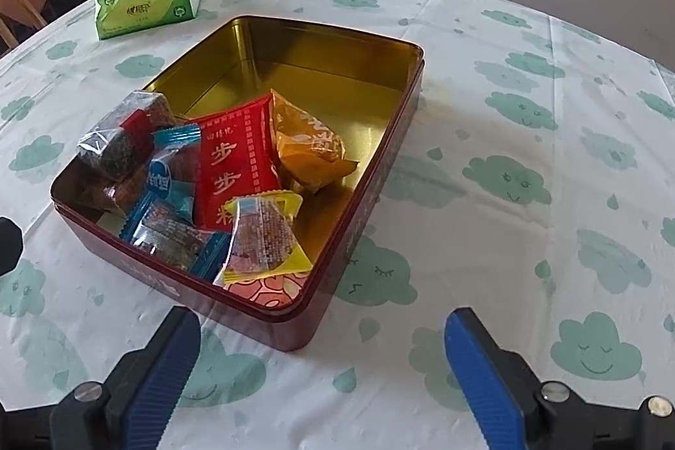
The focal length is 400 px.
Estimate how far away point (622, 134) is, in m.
0.295
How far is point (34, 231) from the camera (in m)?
0.245
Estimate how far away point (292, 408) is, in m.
0.175
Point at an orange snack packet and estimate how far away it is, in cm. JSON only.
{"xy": [311, 153], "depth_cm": 22.2}
